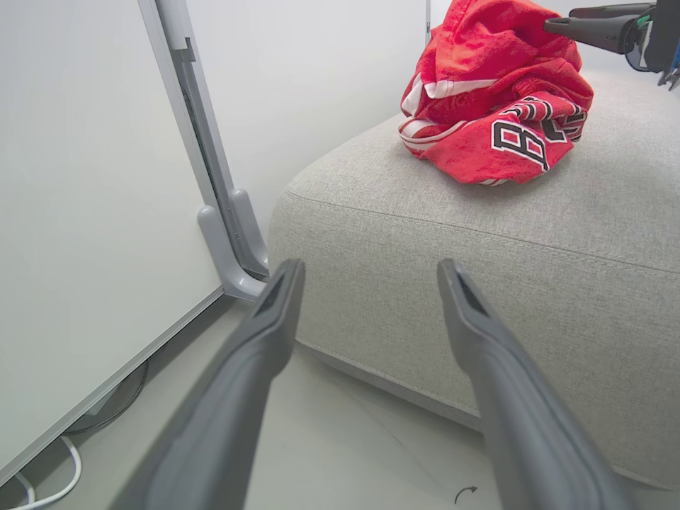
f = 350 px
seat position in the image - <566, 256>
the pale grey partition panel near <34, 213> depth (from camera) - 439 millimetres
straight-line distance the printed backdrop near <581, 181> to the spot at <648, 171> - not in frame
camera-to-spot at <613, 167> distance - 308 millimetres
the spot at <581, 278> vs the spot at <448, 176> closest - the spot at <581, 278>
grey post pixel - <217, 182>
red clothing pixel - <495, 99>
